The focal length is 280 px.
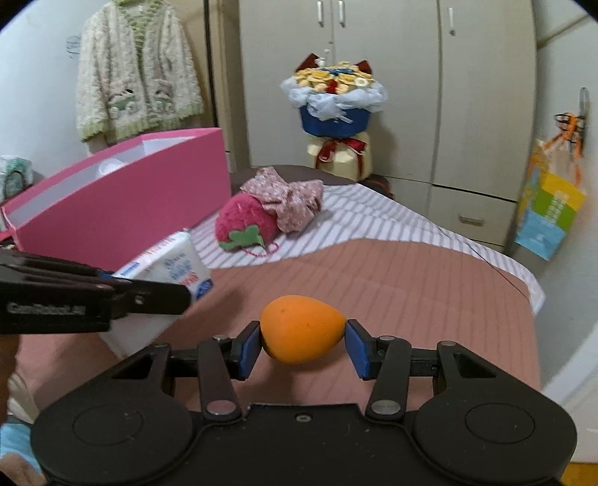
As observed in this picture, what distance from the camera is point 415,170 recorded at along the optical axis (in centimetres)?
86.5

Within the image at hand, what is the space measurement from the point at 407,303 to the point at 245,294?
5.38 inches

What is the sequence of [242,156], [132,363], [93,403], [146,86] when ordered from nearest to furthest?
[93,403] < [132,363] < [146,86] < [242,156]

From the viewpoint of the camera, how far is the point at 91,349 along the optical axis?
0.176 metres

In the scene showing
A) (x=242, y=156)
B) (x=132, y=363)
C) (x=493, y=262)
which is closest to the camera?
(x=132, y=363)

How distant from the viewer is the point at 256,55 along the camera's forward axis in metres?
0.798

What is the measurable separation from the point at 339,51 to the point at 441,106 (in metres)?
0.375

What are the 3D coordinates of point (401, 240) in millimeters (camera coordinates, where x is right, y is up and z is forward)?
(111, 26, 298)

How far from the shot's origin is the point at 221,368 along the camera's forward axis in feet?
0.260

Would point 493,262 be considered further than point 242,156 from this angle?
No

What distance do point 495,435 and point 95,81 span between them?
3.890 feet

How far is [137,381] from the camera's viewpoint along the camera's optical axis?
0.199ft

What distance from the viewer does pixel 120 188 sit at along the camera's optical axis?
0.221 meters

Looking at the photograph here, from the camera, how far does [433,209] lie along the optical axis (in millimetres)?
920

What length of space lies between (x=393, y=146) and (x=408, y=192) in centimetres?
17.4

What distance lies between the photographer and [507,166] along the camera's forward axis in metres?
0.716

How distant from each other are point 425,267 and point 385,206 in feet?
0.684

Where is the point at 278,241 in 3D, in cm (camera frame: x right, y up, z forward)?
(-2.5, 2.4, 29.6)

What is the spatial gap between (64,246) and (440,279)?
0.348 meters

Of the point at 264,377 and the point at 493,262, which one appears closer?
the point at 264,377

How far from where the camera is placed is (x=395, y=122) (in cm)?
79.7

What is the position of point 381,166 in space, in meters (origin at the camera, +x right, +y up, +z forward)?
(0.277, 0.339, 0.903)
